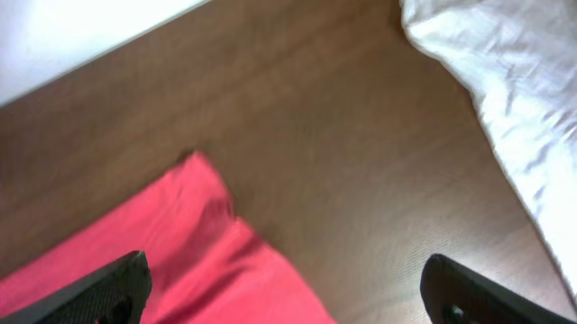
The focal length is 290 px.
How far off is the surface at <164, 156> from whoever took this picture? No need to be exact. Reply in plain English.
The camera is separated from the surface at <164, 156> by 33 centimeters.

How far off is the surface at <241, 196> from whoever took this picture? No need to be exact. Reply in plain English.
The camera is separated from the surface at <241, 196> by 33 centimeters.

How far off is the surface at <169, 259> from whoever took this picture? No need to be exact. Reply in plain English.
The camera is separated from the surface at <169, 259> by 32 centimeters.

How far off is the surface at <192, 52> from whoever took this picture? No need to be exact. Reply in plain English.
The camera is separated from the surface at <192, 52> by 35 centimeters.

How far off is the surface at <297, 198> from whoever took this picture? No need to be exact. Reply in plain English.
The camera is separated from the surface at <297, 198> by 34 centimeters.

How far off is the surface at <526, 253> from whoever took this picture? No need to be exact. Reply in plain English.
The camera is separated from the surface at <526, 253> by 34 centimeters.

